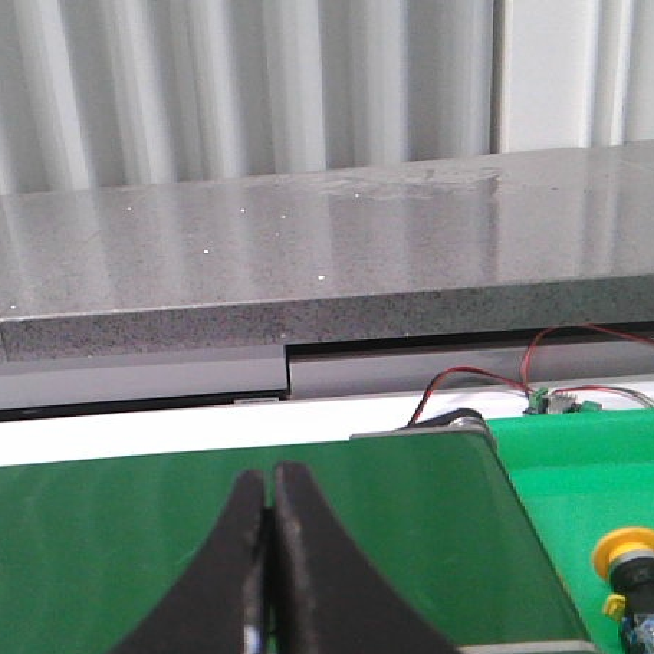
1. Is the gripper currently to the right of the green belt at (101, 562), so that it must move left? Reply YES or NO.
YES
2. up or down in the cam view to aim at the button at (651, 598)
down
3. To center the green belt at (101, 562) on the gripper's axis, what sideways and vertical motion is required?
left by 0.080 m / down by 0.143 m
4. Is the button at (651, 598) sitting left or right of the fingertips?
right
